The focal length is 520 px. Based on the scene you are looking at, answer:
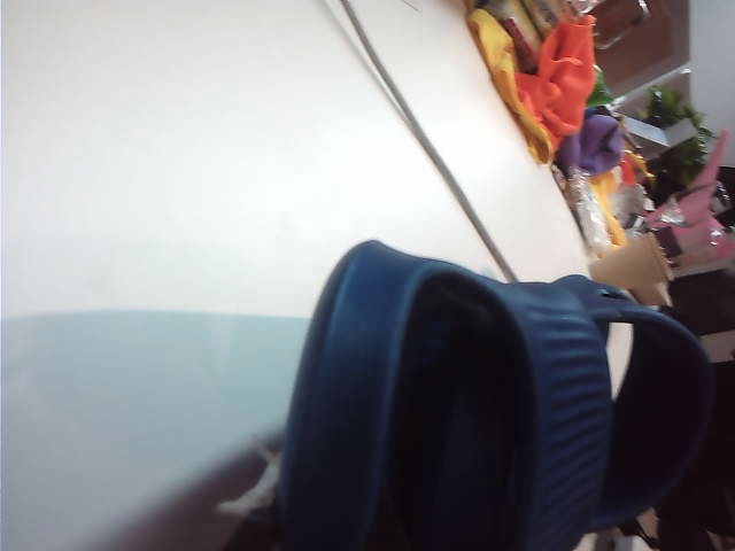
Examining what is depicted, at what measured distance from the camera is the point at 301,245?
27.7cm

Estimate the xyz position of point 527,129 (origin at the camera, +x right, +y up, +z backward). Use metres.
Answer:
(0.234, 0.230, -0.813)

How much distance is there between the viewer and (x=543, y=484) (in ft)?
0.35

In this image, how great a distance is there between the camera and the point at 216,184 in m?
0.24

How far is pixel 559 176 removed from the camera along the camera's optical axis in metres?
0.97

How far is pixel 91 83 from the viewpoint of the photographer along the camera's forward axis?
8.14 inches

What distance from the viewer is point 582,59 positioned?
0.78 meters

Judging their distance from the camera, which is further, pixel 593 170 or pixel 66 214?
pixel 593 170

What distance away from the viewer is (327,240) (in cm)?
29.7

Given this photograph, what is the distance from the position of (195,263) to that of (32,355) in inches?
2.85

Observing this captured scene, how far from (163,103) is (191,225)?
6.0 centimetres

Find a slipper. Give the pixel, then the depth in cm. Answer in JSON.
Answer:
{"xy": [459, 426], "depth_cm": 11.1}

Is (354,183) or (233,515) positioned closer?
(233,515)

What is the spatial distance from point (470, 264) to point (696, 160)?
1655mm

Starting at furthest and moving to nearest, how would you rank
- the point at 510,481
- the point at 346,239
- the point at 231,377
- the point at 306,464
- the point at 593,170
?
the point at 593,170 → the point at 346,239 → the point at 231,377 → the point at 510,481 → the point at 306,464

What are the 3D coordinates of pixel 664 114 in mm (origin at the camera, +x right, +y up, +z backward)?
(949, 539, -1733)

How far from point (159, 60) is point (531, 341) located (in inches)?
8.63

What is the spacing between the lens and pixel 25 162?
17.4 cm
